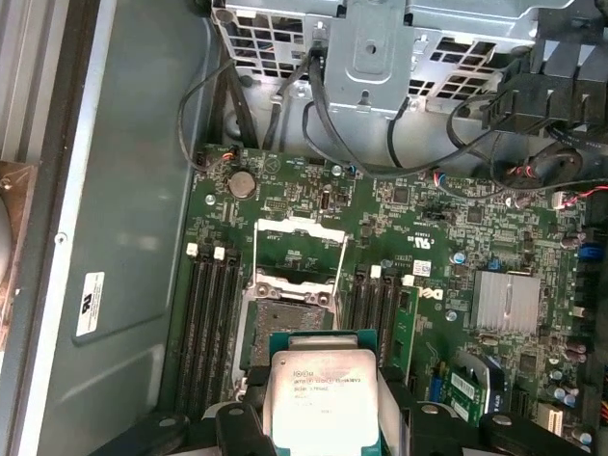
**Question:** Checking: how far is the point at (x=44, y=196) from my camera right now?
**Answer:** About 14.9 cm from the camera.

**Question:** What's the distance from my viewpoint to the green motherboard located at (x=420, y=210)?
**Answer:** Its depth is about 29.5 cm.

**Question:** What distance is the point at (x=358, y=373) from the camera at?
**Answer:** It's about 15.1 cm away.

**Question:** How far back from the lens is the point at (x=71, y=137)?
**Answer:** Somewhere near 15.0 cm.

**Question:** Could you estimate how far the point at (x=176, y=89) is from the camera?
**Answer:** Close to 25.5 cm.

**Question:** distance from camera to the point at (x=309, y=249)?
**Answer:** Around 29.4 cm.

